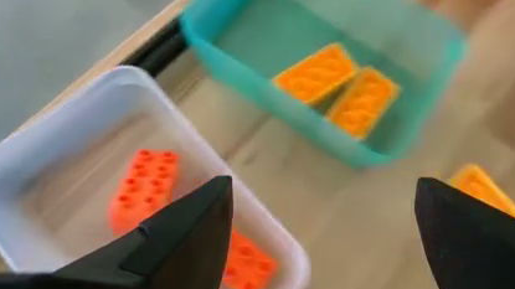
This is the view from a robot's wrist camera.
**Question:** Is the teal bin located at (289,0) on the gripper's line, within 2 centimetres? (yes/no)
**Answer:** no

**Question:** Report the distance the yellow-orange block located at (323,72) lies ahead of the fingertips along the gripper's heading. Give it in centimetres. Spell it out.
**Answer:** twenty-three centimetres

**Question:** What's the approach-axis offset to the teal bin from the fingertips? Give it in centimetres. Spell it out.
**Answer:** thirty centimetres

